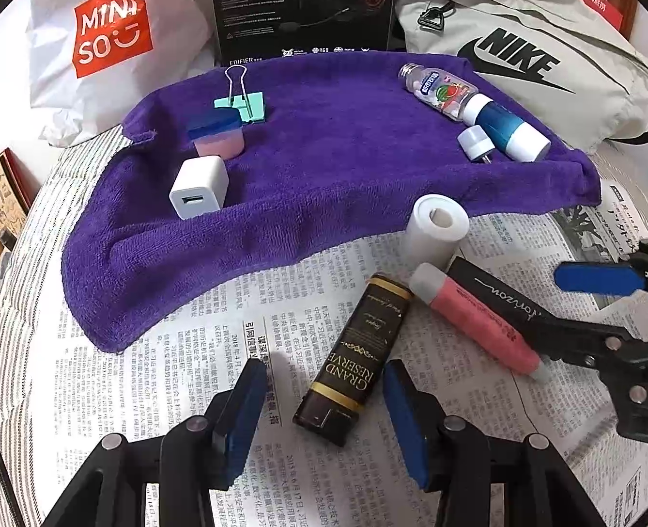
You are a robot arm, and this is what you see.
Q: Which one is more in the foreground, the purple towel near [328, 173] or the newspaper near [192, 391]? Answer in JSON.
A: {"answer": "newspaper"}
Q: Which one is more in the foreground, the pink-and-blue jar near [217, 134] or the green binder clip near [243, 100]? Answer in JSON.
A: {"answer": "pink-and-blue jar"}
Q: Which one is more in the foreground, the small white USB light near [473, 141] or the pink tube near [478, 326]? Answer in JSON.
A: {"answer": "pink tube"}
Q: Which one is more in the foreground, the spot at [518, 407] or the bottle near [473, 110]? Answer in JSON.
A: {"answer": "spot at [518, 407]"}
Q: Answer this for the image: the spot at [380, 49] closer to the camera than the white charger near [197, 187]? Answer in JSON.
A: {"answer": false}
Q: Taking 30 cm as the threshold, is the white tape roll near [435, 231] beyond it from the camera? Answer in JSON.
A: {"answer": false}
